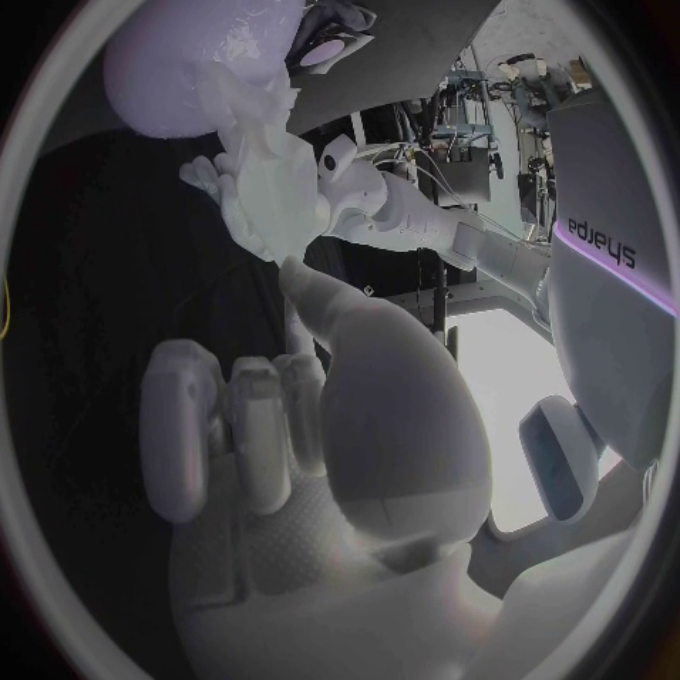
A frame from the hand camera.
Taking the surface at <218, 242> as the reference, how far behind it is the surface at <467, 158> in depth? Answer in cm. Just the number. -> 30.6
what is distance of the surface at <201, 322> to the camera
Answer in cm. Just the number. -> 60.0
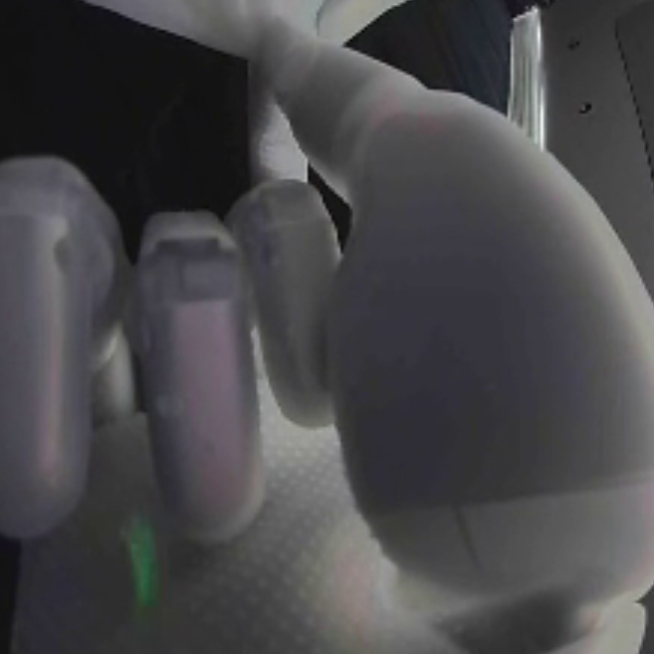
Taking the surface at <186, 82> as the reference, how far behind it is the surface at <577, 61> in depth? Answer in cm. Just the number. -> 117.9
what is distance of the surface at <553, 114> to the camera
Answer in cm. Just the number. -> 179.6
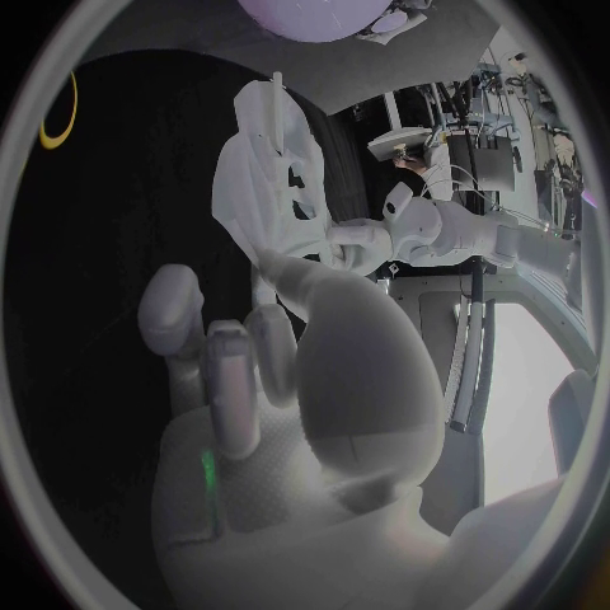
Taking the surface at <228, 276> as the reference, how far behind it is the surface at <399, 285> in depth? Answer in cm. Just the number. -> 200.1
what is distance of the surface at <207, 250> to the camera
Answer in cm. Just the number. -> 50.1
